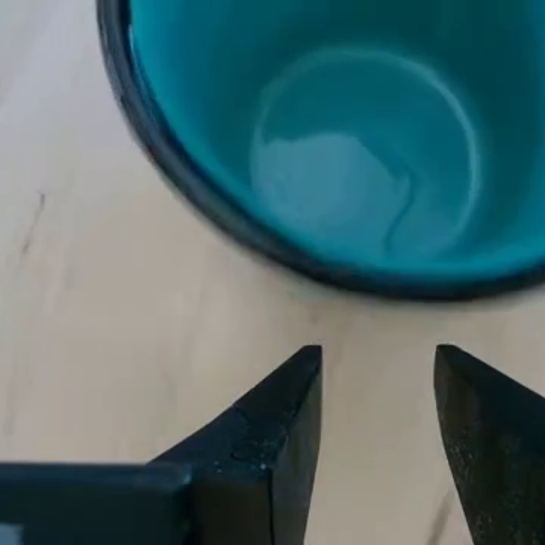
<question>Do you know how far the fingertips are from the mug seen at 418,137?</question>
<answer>Looks like 94 mm.</answer>
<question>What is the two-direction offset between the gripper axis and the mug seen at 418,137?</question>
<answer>Move the gripper 20 mm right and 43 mm up.</answer>
